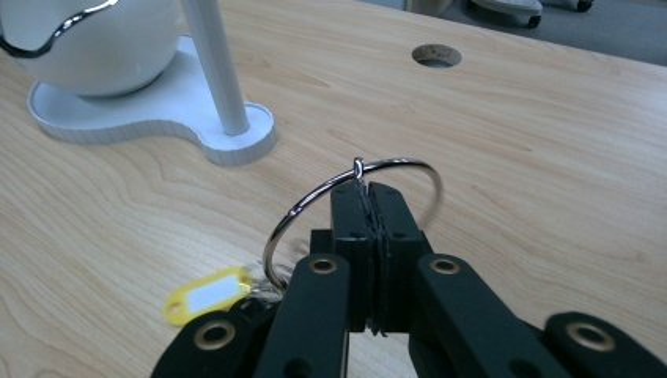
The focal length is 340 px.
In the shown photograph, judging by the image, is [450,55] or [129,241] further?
[450,55]

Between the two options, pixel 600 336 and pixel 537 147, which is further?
pixel 537 147

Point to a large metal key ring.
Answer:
(315, 197)

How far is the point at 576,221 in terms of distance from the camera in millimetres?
209

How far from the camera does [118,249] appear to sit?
208 millimetres

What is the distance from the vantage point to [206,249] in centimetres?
20.6

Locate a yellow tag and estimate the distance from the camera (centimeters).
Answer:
(206, 293), 18.7 centimeters

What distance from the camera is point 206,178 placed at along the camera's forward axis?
245 mm

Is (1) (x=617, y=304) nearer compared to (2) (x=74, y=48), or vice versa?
(1) (x=617, y=304)

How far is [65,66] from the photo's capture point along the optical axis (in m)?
0.24

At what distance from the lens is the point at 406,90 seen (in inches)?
12.09

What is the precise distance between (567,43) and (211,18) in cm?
184.3

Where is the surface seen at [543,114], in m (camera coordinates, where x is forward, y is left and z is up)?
(0.278, -0.172, 0.061)

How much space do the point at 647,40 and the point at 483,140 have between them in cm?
192.9

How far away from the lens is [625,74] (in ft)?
1.02

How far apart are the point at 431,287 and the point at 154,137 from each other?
275 mm

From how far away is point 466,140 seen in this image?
0.853 ft

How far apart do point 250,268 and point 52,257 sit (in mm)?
123

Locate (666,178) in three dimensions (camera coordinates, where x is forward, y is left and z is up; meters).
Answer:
(0.228, -0.224, 0.007)
